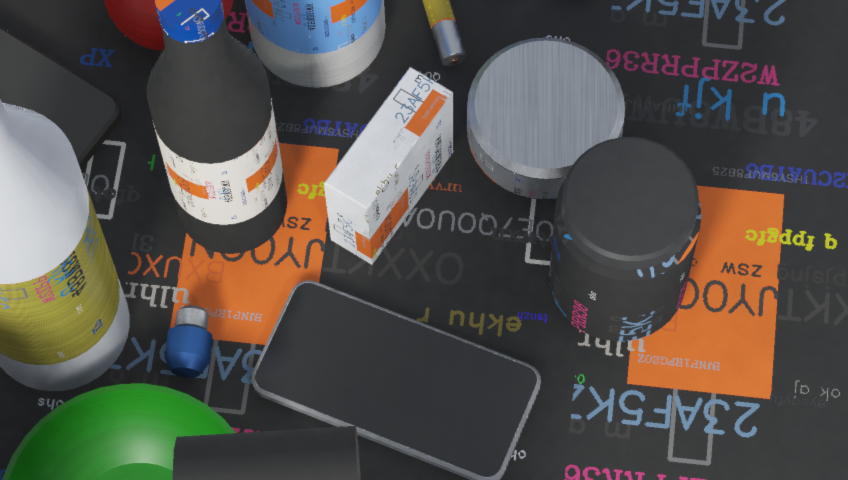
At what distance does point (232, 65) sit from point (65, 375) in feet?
0.682

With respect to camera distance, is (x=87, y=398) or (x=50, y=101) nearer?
(x=87, y=398)

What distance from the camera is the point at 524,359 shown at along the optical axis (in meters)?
1.252

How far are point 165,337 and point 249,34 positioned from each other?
0.186 meters

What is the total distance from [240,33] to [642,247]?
299mm

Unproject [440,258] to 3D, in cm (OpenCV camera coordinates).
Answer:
(0.9, 1.0, 127.6)

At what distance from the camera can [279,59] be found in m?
1.298

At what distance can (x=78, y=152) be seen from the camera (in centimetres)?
129.0

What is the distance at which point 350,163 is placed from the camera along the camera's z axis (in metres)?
1.216

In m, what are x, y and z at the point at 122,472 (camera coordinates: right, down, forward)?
(-0.156, 0.120, 1.226)

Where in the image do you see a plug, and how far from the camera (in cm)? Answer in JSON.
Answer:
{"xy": [189, 342], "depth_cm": 123.4}

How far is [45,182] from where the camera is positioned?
107.0 cm

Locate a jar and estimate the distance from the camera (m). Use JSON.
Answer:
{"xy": [624, 238], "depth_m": 1.158}

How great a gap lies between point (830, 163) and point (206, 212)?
13.49 inches

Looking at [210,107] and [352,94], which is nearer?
[210,107]

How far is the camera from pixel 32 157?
1.060 meters

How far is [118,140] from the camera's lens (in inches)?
51.43

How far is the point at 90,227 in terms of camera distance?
1132mm

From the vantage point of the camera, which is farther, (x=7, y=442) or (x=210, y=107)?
(x=7, y=442)
